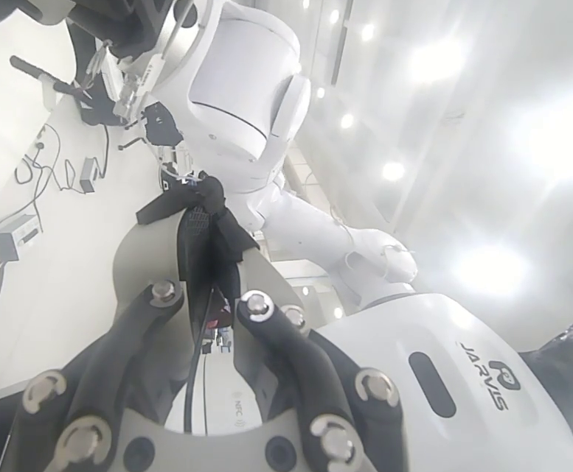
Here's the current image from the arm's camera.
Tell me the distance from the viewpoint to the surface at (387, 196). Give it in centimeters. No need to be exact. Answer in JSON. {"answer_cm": 512}
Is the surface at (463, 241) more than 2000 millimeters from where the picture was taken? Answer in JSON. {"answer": true}
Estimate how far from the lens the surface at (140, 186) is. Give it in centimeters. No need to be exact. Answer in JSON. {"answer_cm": 373}
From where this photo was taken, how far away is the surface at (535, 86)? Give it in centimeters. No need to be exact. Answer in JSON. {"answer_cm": 347}
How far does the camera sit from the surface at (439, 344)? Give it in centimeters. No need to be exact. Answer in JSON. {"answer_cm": 45}
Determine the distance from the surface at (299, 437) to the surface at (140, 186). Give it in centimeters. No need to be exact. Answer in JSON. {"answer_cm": 414}
